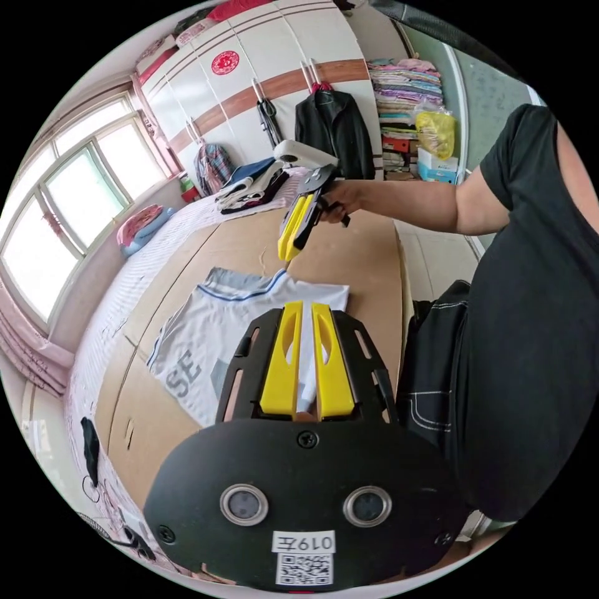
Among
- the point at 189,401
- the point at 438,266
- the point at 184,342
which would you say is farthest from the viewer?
the point at 438,266

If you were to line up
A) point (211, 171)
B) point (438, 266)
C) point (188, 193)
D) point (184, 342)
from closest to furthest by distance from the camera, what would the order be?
point (184, 342) → point (438, 266) → point (211, 171) → point (188, 193)

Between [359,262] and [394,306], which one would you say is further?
[359,262]

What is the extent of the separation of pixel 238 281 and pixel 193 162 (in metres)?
3.102

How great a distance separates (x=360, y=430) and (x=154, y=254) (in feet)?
6.610

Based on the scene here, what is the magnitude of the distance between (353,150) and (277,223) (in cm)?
173.7

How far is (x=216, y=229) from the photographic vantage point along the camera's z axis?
97.5cm

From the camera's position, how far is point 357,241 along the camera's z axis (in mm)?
548

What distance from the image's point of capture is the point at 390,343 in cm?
34.2

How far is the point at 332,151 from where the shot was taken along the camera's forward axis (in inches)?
63.14

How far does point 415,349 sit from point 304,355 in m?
0.239

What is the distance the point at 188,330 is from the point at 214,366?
189 millimetres

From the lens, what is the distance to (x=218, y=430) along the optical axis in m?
0.047

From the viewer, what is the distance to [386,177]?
6.030ft

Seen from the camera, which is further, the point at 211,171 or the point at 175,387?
the point at 211,171

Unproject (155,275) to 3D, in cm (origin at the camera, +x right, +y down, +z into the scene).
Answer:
(-108.7, -20.2, 101.6)

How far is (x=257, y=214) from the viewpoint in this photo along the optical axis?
0.939 meters

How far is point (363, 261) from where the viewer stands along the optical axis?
49.0cm

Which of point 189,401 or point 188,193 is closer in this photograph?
point 189,401

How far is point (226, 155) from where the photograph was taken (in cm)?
193.8

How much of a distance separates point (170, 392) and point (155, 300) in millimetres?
592

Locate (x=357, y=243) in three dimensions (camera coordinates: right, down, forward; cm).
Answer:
(18.2, -19.4, 54.1)

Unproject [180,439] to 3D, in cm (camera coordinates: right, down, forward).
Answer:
(-33.7, 37.5, 32.1)
